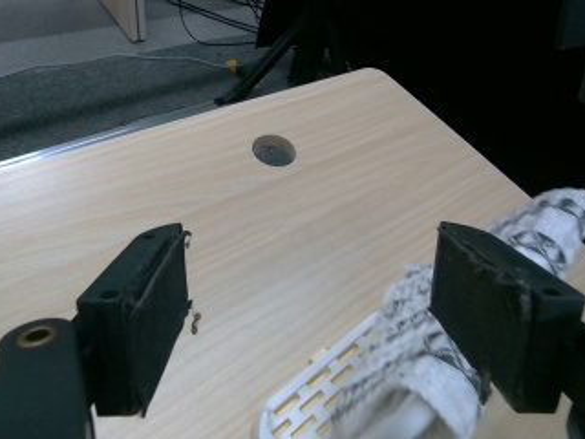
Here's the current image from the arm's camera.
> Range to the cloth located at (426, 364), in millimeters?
120 millimetres
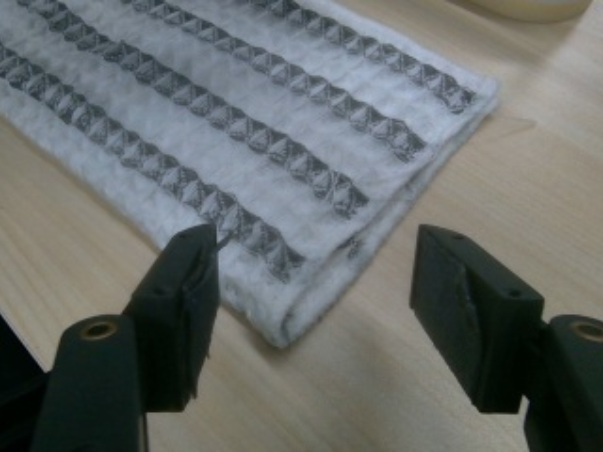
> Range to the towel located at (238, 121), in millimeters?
166 millimetres
